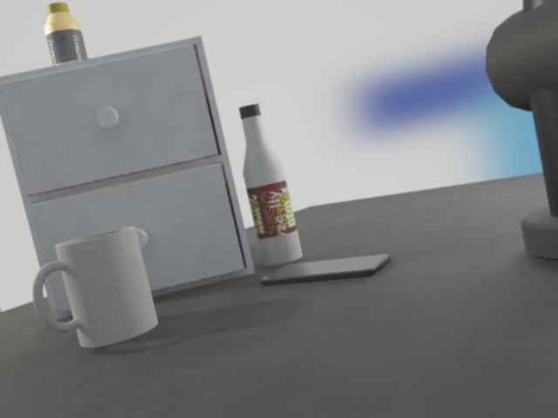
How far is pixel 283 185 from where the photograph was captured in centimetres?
80.7

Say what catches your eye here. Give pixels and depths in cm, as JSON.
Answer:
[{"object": "bottle", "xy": [64, 35], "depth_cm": 78.9}, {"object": "phone", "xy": [327, 270], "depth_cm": 65.2}, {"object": "mug", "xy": [100, 288], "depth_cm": 56.3}]

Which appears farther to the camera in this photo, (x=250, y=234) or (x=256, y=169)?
(x=250, y=234)

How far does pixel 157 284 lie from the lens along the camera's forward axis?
0.76m

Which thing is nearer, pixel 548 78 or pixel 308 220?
pixel 548 78

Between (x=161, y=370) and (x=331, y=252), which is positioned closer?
(x=161, y=370)

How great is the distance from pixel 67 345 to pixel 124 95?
325mm

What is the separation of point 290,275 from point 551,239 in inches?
11.28

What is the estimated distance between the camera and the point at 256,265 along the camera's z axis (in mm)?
837

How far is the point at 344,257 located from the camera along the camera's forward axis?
0.75 metres

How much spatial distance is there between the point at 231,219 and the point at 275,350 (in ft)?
1.11

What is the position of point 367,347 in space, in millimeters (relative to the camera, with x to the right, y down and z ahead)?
(63, 99, 402)

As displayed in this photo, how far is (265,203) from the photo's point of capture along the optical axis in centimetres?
79.6

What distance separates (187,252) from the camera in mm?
757

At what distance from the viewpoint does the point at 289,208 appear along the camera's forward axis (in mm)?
813

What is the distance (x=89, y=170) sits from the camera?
2.423ft

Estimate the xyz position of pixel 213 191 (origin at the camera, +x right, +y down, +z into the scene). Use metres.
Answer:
(-0.088, -0.024, 0.754)

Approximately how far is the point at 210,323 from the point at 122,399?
164 millimetres
